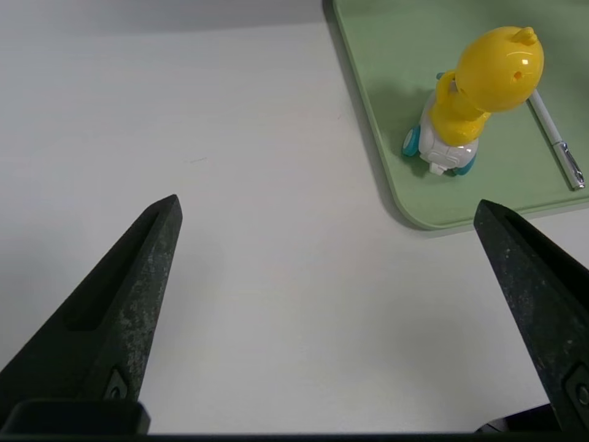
**Question:** What distance is the spot at pixel (x=121, y=363) from the camera at? I need it in inches. A rough figure will do. Just the number.
**Answer:** 3

**Question:** what is distance of the spot at pixel (x=432, y=185) to the camera
I need it in inches. A rough figure will do. Just the number.
**Answer:** 13

**Question:** Would you say the spot at pixel (x=267, y=294) lies more than 6 inches from where the camera is? (Y/N)
**Answer:** Y

